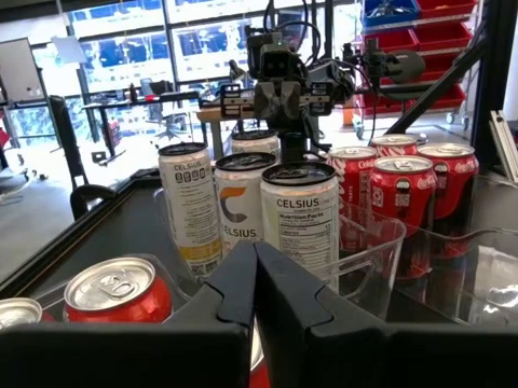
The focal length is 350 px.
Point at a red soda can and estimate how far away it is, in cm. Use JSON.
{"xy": [118, 292], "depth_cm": 23.1}
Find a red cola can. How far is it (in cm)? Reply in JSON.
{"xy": [404, 177], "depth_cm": 35.5}
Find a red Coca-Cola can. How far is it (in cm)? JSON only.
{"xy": [392, 144], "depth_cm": 42.9}
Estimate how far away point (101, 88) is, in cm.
427.6
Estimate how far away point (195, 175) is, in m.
0.39
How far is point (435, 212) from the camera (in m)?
0.38
